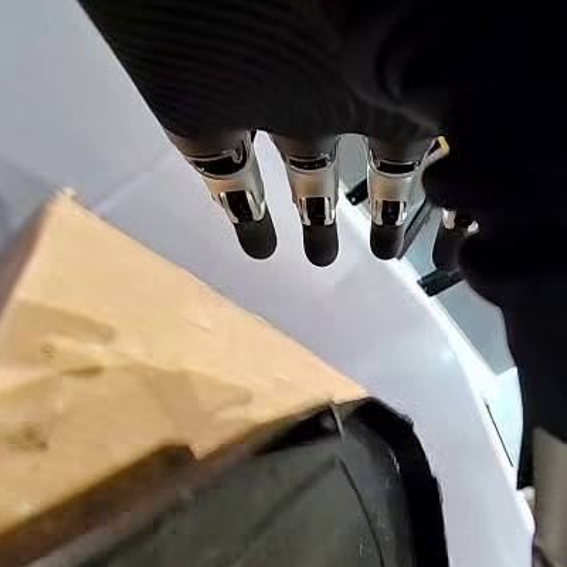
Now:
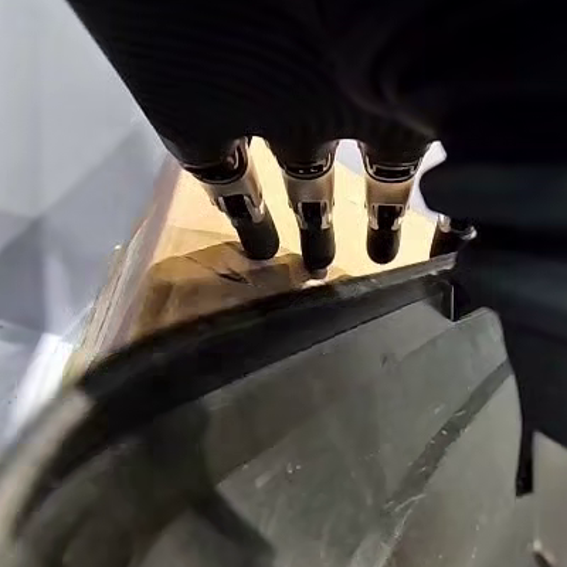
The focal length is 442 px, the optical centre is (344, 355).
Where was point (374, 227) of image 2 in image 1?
on the gripper
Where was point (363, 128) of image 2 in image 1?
on the gripper
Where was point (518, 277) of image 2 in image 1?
on the gripper
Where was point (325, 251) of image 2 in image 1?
on the gripper
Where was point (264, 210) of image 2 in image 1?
on the gripper
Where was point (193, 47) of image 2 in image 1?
on the gripper
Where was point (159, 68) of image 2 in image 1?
on the gripper
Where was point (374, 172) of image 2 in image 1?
on the gripper
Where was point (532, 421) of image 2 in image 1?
on the gripper
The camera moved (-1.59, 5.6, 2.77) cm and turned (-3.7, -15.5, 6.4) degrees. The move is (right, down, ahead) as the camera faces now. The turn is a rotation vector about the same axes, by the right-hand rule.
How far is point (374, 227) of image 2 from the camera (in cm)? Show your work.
Match in image 1: it moves with the camera, so can't triangulate
Depth by eye ≈ 16.1 cm
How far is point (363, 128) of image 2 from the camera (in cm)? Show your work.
Match in image 1: it moves with the camera, so can't triangulate
Depth by eye ≈ 8.5 cm
